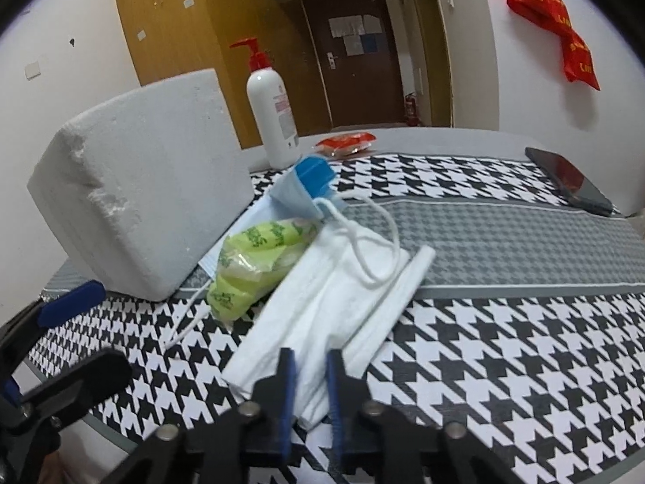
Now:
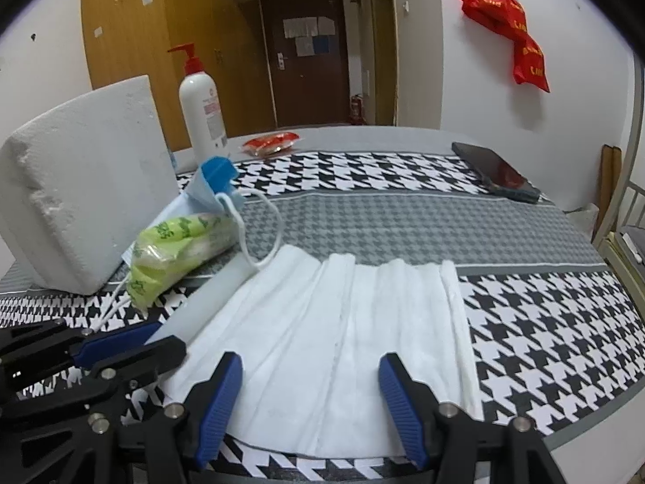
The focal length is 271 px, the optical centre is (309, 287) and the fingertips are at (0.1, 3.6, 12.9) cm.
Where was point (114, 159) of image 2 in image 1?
[184, 156]
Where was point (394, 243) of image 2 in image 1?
[494, 258]
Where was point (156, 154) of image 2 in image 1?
[228, 151]
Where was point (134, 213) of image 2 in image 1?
[205, 214]
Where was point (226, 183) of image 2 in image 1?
[323, 186]
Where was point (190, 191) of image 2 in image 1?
[274, 193]
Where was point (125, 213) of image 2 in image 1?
[195, 214]
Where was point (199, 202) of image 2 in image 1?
[285, 206]
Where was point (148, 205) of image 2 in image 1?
[219, 205]
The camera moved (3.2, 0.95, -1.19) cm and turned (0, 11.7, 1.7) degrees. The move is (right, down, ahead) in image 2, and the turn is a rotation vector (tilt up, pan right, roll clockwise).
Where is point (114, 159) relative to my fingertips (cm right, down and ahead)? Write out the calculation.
Match in image 1: (184, 156)
Lens distortion: too large to triangulate
Depth ≈ 17.5 cm
Right of the camera ≈ -17.5 cm
Down from the camera ≈ -11.4 cm
From the fingertips = (right, down, depth) − fingertips = (-17.5, -11.4, 17.5) − (0.1, 3.6, 12.9) = (-17.6, -15.0, 4.6) cm
Would closing now pinch that exact spot? no
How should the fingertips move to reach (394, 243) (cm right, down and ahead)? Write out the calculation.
Match in image 1: (494, 258)
Lens distortion: too large to triangulate
Depth ≈ 19.0 cm
Right of the camera ≈ 6.1 cm
Down from the camera ≈ -3.2 cm
From the fingertips = (right, down, depth) − fingertips = (6.1, -3.2, 19.0) − (0.1, 3.6, 12.9) = (6.0, -6.8, 6.1) cm
Would closing now pinch that exact spot? no
